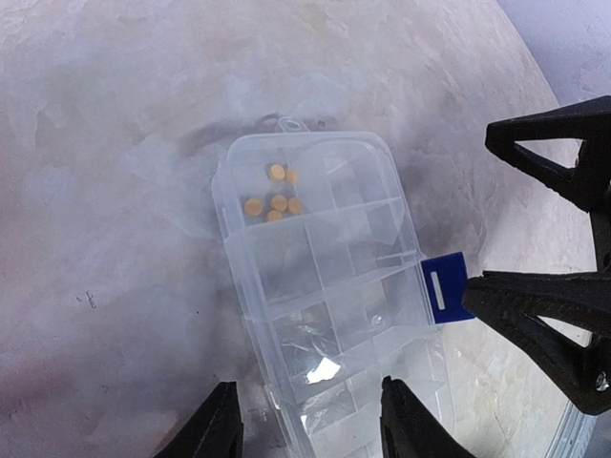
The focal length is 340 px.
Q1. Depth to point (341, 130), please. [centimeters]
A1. The camera is 14.1 centimeters from point (341, 130).

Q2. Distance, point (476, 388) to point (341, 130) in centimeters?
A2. Estimated: 15.2 centimeters.

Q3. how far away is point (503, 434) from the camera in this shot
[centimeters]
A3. About 16.2 centimeters.

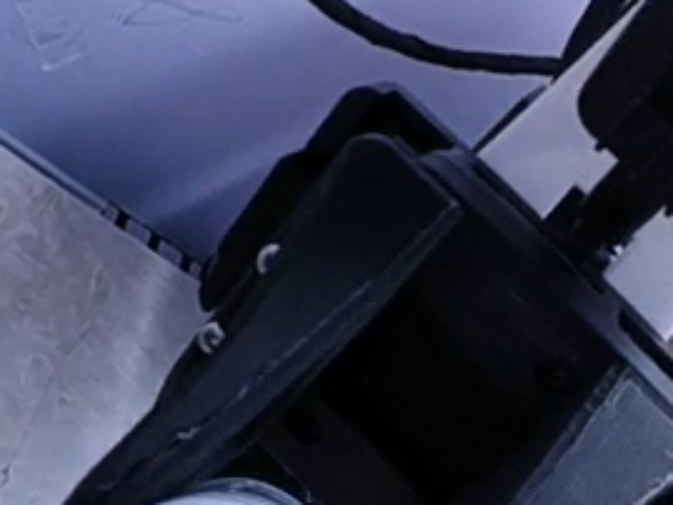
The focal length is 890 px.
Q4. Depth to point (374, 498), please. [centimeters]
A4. The camera is 16.6 centimeters from point (374, 498).

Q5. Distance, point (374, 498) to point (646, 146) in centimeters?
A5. Estimated: 8.4 centimeters.

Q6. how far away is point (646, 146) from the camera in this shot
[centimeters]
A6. About 12.5 centimeters.

